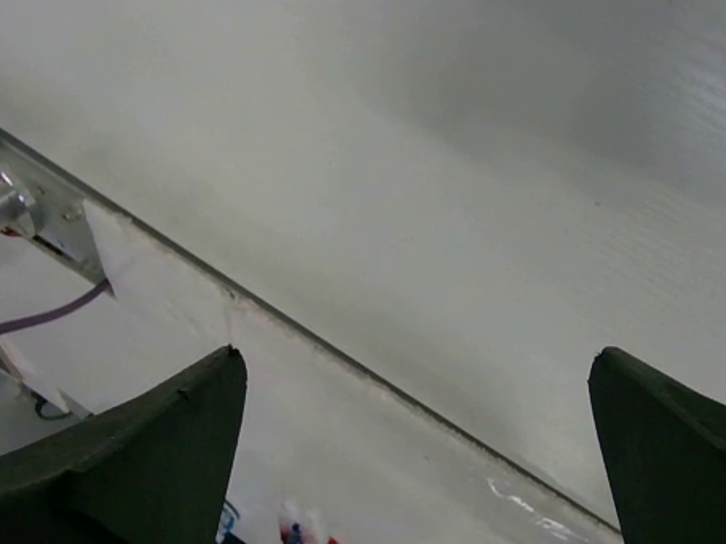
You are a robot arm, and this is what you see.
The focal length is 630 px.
Prompt: Checking: how far is the surface at [292, 519] from the surface at [581, 2]? Answer in inches. Round it.
Response: 25 in.

Prompt: is the surface at [219, 283] nearer to camera compared to the surface at [461, 324]
(Y/N)
Response: N.

Prompt: How much further from the lens than the surface at [66, 536] is the surface at [434, 383]? Answer in inches. Round it.
Response: 11 in.

Prompt: how far is the surface at [556, 514] from the surface at [434, 383] in real life
Answer in inches. Round it.
Response: 4 in.

Prompt: Give me the depth of the surface at [556, 514]. Answer in inches. Round it.
Response: 14 in.

Prompt: How far off is the surface at [292, 519] from whoever took this picture? Answer in inches. Round it.
Response: 27 in.

